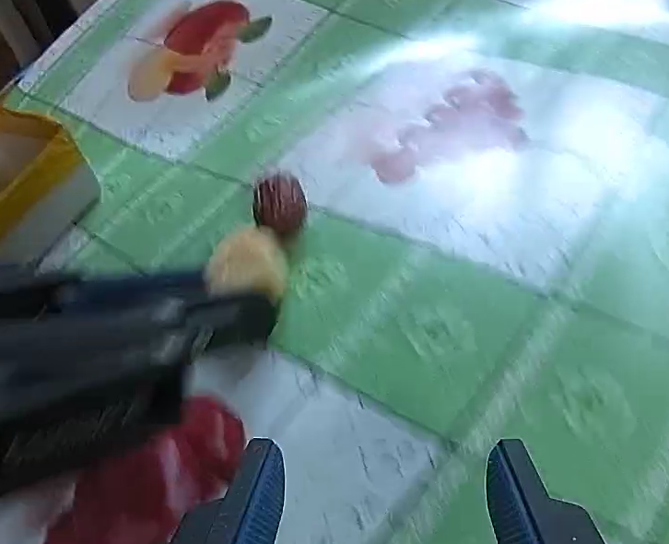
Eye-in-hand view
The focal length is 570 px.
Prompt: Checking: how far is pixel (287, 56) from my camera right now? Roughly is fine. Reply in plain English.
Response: The depth of pixel (287, 56) is 12 inches.

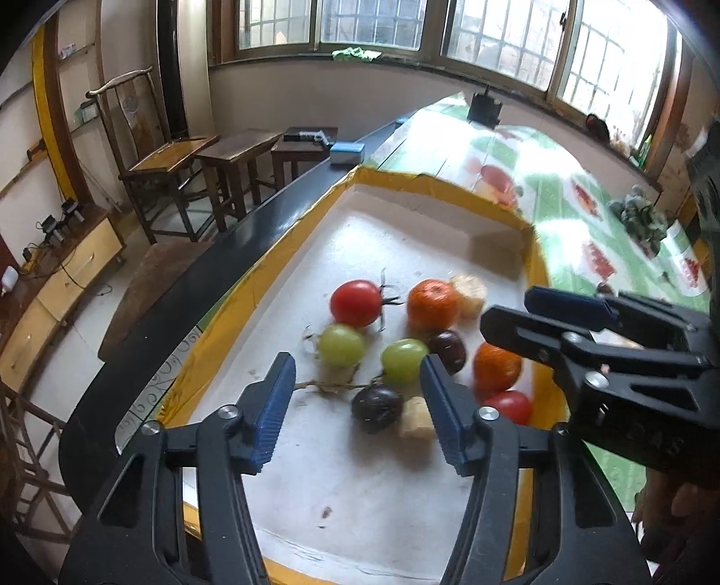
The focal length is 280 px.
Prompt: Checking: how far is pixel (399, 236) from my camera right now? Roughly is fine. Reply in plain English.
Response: The depth of pixel (399, 236) is 9 inches.

